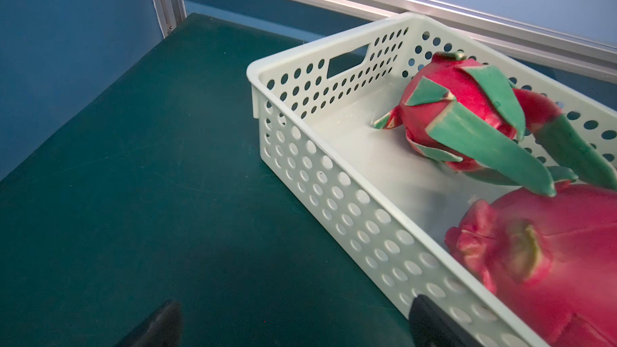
The gripper-frame move from the fingertips to the white perforated basket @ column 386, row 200 is 0.045 meters to the right, 0.026 meters up and 0.031 meters forward.
The separation between the fingertips and the pink dragon fruit @ column 540, row 247 measures 0.138 meters.
